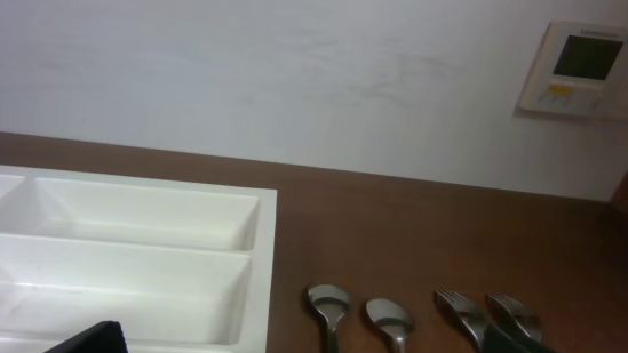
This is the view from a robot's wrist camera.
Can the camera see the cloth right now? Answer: No.
